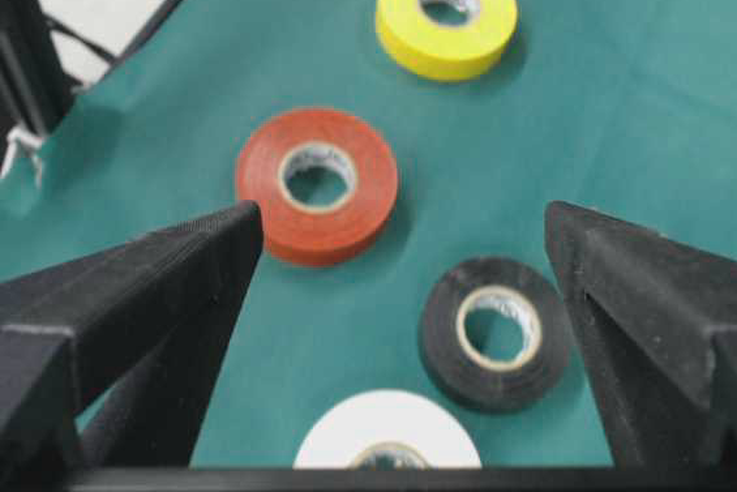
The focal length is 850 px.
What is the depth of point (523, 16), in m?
0.458
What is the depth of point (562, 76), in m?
0.444
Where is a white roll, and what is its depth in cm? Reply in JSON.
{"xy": [386, 440], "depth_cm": 33.1}
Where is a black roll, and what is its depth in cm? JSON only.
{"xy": [495, 332], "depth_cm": 37.6}
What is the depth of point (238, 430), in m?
0.340
